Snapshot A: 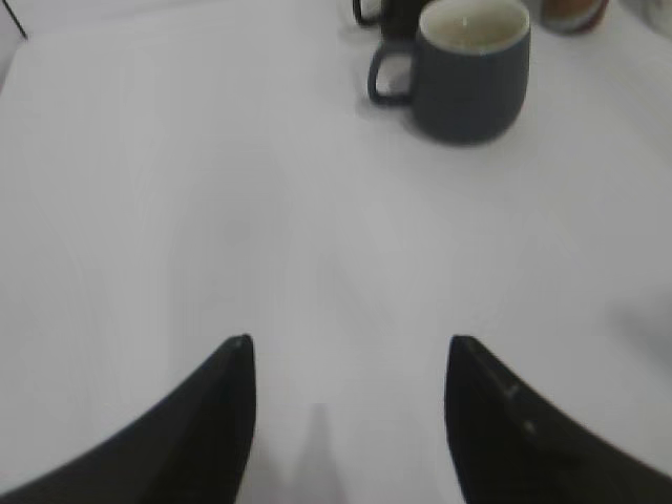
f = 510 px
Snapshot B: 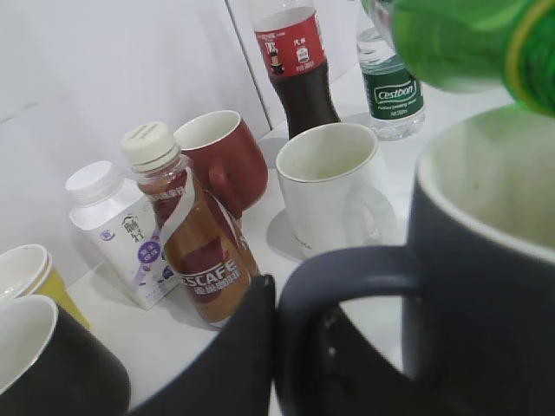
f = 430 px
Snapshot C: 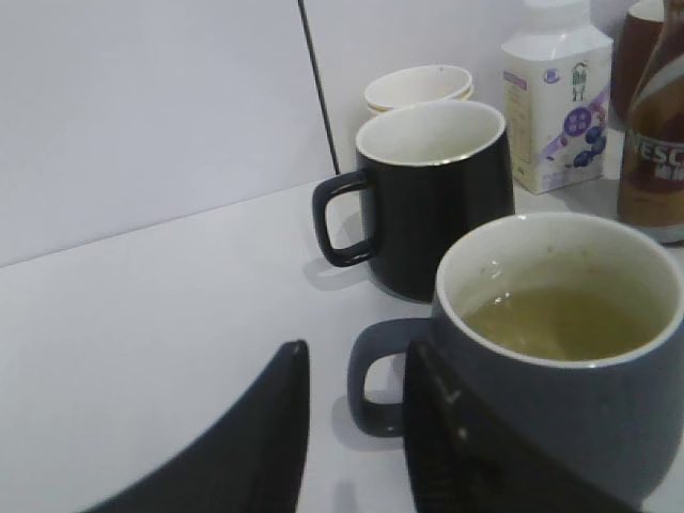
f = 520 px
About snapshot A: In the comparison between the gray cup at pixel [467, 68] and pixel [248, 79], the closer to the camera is the gray cup at pixel [467, 68].
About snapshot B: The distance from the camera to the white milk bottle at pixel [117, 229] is 0.335 m.
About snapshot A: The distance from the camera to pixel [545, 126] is 0.411 m.
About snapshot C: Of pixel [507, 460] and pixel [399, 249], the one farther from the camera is pixel [399, 249].
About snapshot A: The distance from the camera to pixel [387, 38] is 0.496 m.
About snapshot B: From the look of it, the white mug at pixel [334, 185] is 0.299 m from the camera.
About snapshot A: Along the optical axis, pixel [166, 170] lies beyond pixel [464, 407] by 0.319 m.
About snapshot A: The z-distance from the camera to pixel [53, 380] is 0.314 m.
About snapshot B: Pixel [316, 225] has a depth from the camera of 0.323 m.
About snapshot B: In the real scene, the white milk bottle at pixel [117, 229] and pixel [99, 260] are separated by 0.137 m, point to point.
